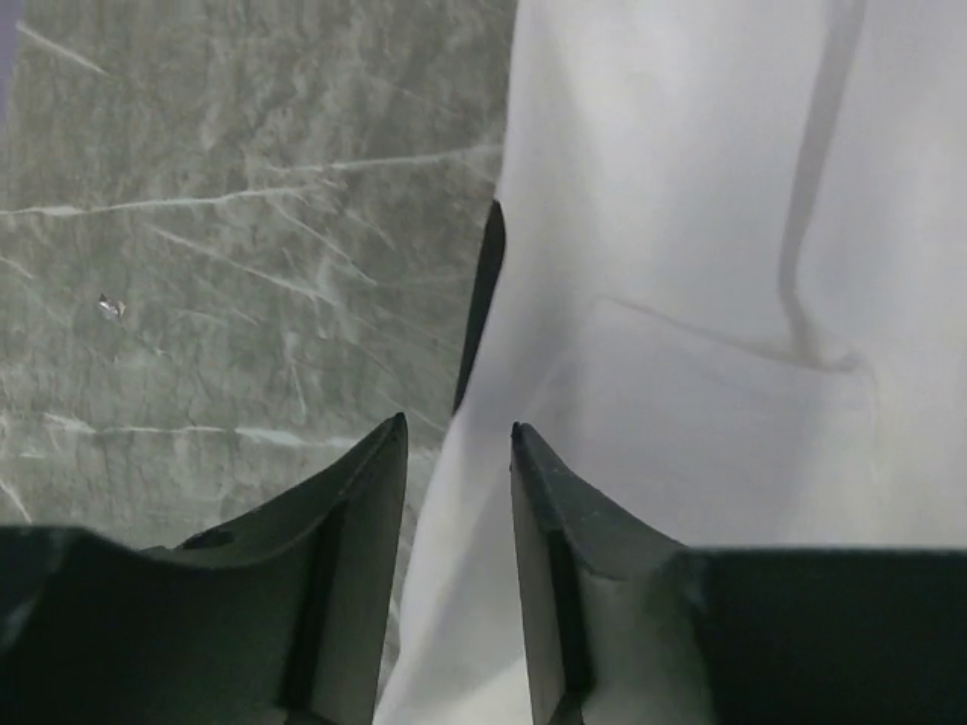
### How much do the fingers need to go left or right to get in line with the white cloth @ column 727, row 325, in cm? Reply in plain English.
From here, 8.3 cm right.

### What's the forward offset of the white cloth @ column 727, row 325 from the fingertips along the tool axis, in cm? Reply in plain English.
That'd be 4.8 cm.

